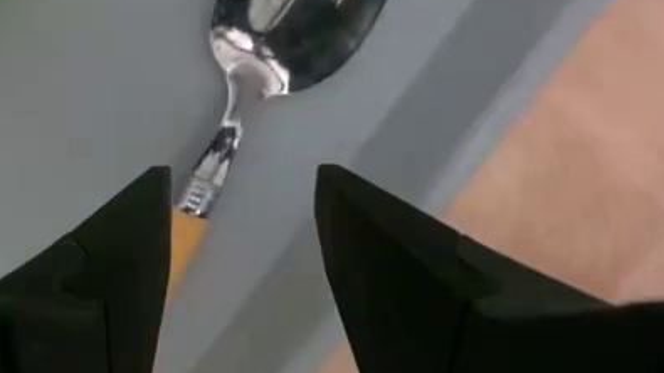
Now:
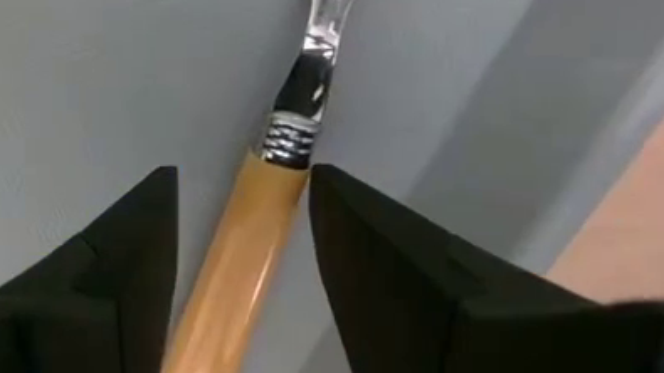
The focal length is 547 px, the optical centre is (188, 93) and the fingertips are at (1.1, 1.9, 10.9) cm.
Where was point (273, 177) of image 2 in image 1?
[187, 223]
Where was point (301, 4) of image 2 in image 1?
[219, 105]
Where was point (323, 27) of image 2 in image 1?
[233, 121]
